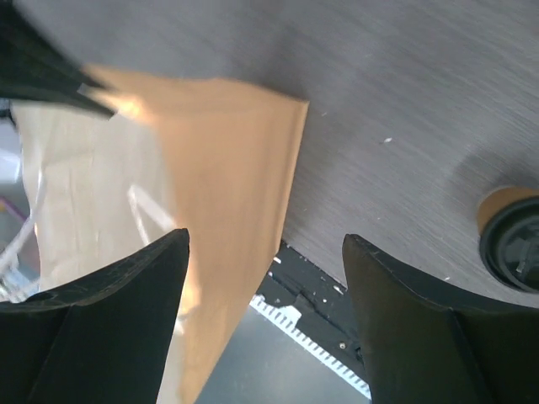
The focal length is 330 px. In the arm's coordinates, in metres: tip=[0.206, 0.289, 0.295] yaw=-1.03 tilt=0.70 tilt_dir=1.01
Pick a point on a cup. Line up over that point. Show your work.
Cup: pixel (512, 244)
Spot straight below the gripper: (349, 160)
Gap right in the image ≈ 0.150 m
Gap up in the image ≈ -0.047 m
Image right, in the arm's axes = (cos(yaw), sin(yaw)) = (cos(-1.03), sin(-1.03)) = (0.515, -0.857)
Image up, in the arm's axes = (-sin(yaw), cos(yaw)) = (0.857, 0.515)
Move = gap right × image right + gap up × image up = 0.150 × (0.515, -0.857) + (-0.047) × (0.857, 0.515) = (0.037, -0.153) m
Target = tip + move = (0.206, 0.289) + (0.037, -0.153) = (0.243, 0.136) m
Length of the move = √(0.037² + (-0.153)²) = 0.157 m
Lined up to begin with (within 0.02 m)? 0.157 ≥ 0.02, so no
